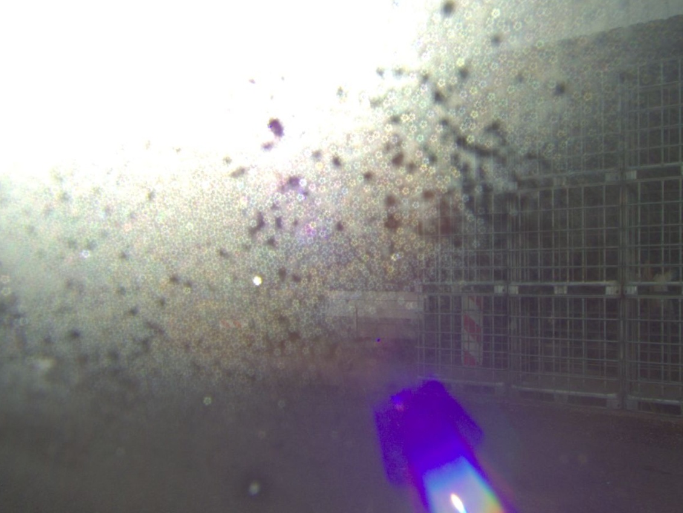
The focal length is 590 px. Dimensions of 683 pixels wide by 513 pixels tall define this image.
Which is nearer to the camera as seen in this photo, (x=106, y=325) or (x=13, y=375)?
(x=13, y=375)

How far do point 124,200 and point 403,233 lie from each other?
474 inches

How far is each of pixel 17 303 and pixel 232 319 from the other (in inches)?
377

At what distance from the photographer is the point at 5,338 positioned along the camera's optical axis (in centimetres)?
1384

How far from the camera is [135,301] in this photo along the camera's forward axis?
1264 centimetres

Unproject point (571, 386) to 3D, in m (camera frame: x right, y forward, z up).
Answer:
(2.68, 6.90, -1.45)

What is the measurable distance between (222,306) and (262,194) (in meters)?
11.1

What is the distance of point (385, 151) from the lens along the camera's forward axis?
54.5ft

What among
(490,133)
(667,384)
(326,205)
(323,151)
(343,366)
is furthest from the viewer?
(326,205)

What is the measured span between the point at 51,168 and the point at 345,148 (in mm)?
11045

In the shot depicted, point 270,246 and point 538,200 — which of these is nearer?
point 538,200

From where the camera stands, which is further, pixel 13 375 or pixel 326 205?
pixel 326 205

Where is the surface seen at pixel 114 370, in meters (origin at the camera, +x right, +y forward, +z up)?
(-3.60, 9.35, -1.74)

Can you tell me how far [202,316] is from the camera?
10.7 metres

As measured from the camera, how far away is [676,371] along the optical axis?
6.80 meters

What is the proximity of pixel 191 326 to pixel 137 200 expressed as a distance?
1624 centimetres

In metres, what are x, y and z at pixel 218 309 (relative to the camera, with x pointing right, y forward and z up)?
(-2.25, 10.81, -0.94)

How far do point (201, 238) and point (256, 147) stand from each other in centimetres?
482

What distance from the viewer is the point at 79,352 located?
36.1ft

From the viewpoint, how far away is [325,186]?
21.1 meters

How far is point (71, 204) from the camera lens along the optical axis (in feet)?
89.5

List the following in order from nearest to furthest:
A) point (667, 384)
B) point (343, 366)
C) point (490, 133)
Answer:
point (667, 384), point (490, 133), point (343, 366)

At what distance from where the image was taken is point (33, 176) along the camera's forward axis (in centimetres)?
2214
